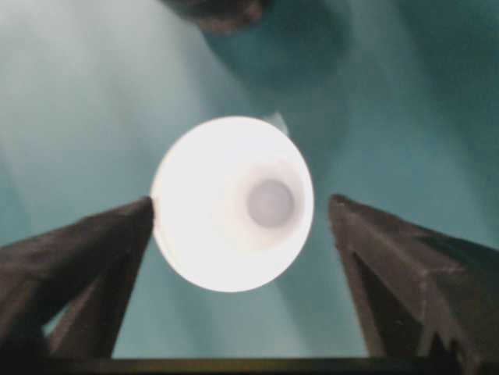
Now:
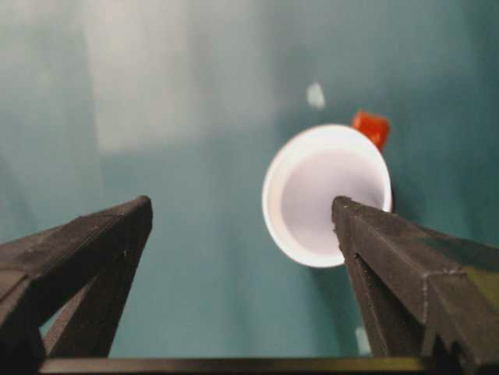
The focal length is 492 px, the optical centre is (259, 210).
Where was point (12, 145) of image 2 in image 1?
out of view
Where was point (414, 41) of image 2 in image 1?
out of view
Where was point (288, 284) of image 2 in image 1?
[181, 100]
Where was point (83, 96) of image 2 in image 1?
out of view
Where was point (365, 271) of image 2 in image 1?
on the gripper
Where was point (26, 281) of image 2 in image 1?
on the gripper
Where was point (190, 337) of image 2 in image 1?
[98, 192]
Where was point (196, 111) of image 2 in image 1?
out of view
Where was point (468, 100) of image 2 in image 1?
out of view
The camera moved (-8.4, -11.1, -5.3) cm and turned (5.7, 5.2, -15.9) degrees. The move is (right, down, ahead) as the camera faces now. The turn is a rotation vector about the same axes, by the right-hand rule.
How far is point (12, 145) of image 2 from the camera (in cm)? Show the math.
Match in image 1: out of view, so can't triangulate
Depth ≈ 43.0 cm
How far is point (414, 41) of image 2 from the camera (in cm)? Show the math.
Match in image 1: out of view, so can't triangulate
Depth ≈ 38.4 cm
